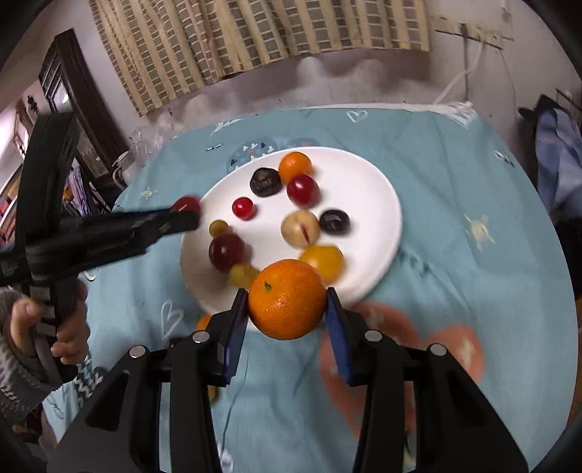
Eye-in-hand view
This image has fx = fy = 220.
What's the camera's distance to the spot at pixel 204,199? Somewhere near 30.0 cm.
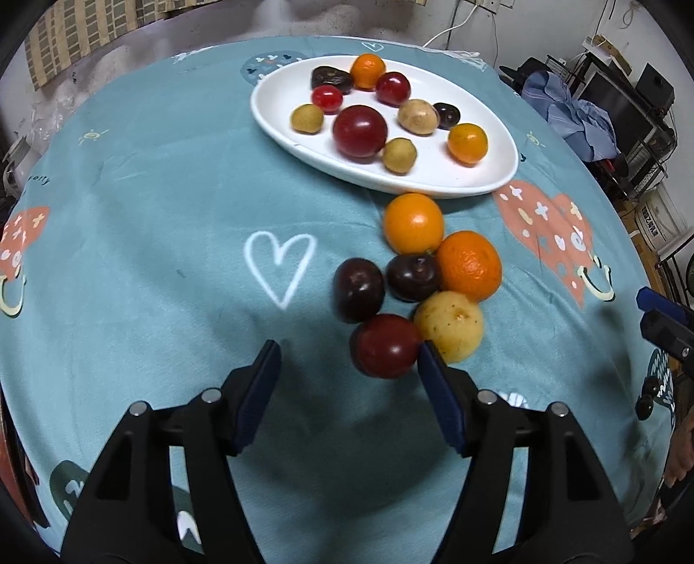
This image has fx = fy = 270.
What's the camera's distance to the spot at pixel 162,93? Somewhere near 22.9 cm.
